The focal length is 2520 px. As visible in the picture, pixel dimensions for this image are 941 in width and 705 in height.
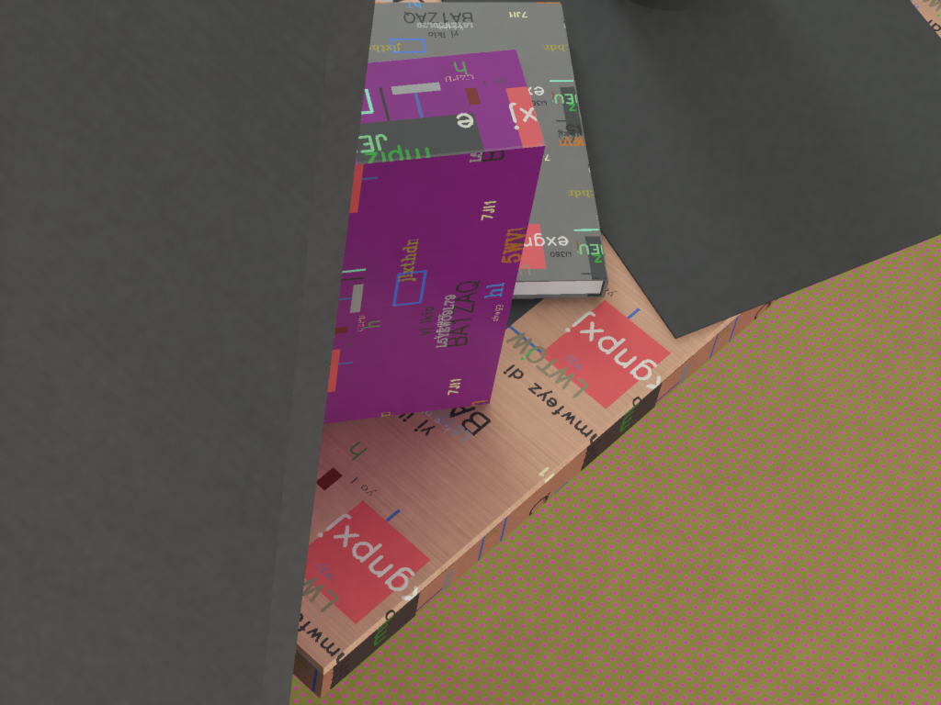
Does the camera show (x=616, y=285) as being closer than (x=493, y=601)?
Yes

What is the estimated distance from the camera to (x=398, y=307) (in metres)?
1.220

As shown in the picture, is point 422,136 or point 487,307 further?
point 487,307

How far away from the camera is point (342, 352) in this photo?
1.241 meters

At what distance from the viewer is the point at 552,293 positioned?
135.4cm

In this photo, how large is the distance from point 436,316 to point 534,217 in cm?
15.1

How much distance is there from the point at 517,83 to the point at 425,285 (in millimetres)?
114

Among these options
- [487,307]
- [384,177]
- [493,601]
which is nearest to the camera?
[384,177]

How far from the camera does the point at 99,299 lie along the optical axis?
1.005 m

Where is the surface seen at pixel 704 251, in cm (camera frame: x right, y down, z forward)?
(12.8, -5.5, 138.4)

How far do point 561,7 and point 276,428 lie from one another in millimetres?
562

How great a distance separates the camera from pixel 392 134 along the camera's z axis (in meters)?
1.133

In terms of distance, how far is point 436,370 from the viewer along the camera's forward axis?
1274 mm

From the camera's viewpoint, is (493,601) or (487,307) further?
(493,601)

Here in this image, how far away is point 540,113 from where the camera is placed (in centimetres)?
140.7

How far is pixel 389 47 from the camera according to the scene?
1423 millimetres

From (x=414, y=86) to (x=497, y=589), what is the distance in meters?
1.205

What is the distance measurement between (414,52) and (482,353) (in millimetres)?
231

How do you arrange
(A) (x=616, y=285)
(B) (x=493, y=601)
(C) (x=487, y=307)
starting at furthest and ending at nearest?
(B) (x=493, y=601), (A) (x=616, y=285), (C) (x=487, y=307)

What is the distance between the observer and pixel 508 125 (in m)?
1.144

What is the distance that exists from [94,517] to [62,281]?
6.43 inches

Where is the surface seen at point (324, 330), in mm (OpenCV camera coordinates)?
(-53, -8, 917)

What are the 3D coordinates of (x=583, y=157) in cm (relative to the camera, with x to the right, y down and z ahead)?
(6.3, -10.8, 139.2)
